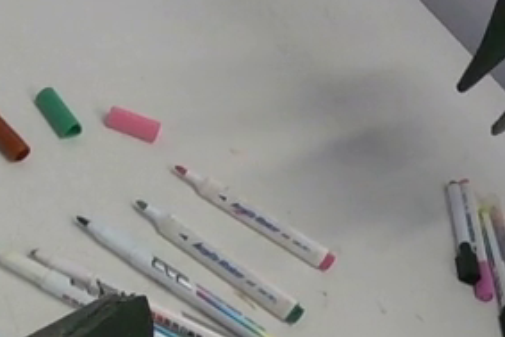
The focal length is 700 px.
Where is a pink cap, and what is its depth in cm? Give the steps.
Pixel: (127, 122)
Edge pixels: (108, 115), (158, 133)
Apparent span = sqrt((158 - 108)^2 + (133 - 115)^2) = 53 px
Real span: about 3.1 cm
Depth = focal length * real span / apparent span = 700 * 3.1 / 53 = 40.9 cm
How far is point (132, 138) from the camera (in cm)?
42.4
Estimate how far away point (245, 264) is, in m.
0.409
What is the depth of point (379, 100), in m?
0.614
